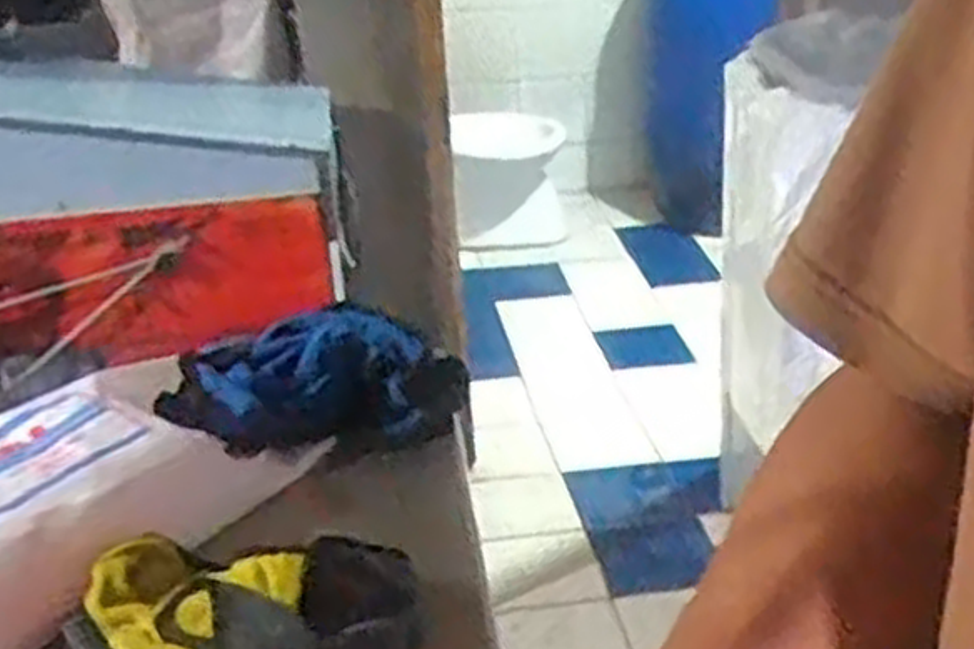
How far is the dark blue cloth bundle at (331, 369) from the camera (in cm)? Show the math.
Edge pixels: (154, 403), (469, 394)
True size ≈ 20.7 cm
Size in the image = √((469 - 154)² + (403 - 394)²) = 315 px
Focal length ≈ 1190 px
Depth = focal length × true size / size in the image = 1190 × 20.7 / 315 = 78.2 cm
